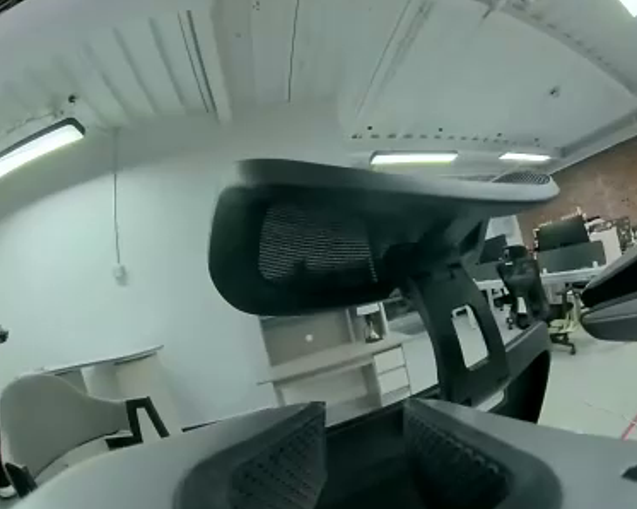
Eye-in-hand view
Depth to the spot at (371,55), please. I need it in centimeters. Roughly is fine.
185 cm
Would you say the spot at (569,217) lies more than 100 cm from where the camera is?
Yes
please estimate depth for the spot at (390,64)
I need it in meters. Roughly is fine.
1.95 m
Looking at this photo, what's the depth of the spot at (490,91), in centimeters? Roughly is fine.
227 cm
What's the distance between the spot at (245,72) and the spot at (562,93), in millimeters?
3641 mm
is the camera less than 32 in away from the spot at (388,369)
No
